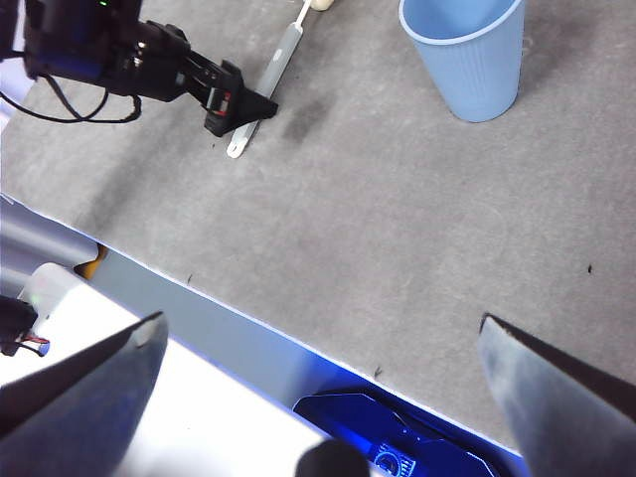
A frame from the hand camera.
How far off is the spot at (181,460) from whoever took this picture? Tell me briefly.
Maybe 38.3 centimeters.
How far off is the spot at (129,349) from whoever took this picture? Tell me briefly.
Maybe 10.6 centimeters.
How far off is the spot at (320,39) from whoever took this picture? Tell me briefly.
Maybe 49.8 centimeters.
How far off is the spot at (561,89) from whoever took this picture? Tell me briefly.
Maybe 35.3 centimeters.
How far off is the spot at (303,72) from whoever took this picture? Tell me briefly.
Maybe 49.1 centimeters.
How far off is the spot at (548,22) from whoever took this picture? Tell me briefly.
Maybe 38.1 centimeters.
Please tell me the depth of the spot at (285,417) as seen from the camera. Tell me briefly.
Looks like 36.2 centimeters.
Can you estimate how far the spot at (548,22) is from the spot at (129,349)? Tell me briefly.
Somewhere around 41.7 centimeters.
